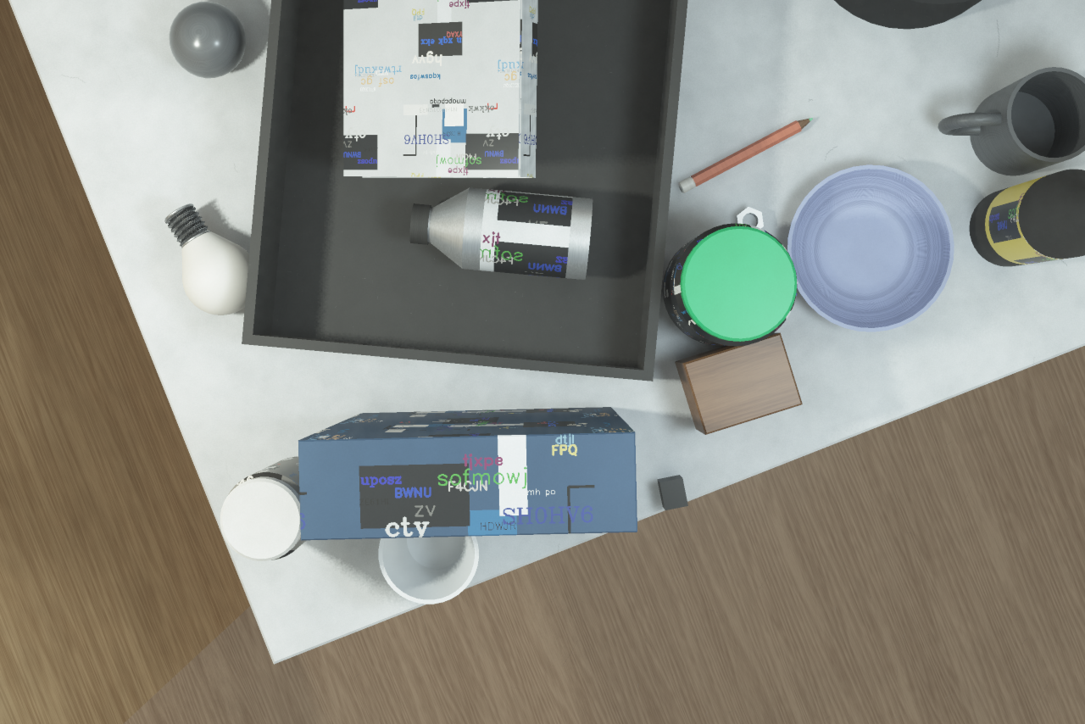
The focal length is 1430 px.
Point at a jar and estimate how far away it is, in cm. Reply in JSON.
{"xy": [730, 286], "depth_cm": 98.8}
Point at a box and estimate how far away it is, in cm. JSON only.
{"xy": [469, 475], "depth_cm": 82.5}
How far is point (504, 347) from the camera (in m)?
1.111
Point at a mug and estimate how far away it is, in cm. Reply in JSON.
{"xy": [1033, 119], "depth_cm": 110.7}
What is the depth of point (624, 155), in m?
1.108
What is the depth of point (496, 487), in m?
0.825
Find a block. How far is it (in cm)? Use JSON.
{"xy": [738, 384], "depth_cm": 104.6}
